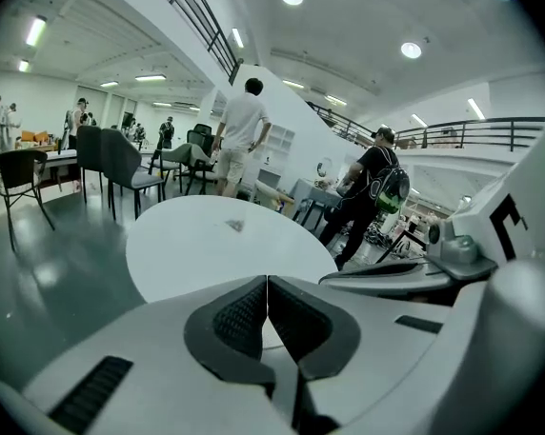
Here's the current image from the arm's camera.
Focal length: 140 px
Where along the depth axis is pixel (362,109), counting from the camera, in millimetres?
6257 mm
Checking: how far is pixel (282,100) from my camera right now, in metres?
3.553 m
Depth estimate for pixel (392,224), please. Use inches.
147.9 in
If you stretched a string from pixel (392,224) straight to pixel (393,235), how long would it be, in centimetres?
39.0 cm
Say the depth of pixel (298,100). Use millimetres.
3552 mm
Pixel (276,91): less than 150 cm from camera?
No
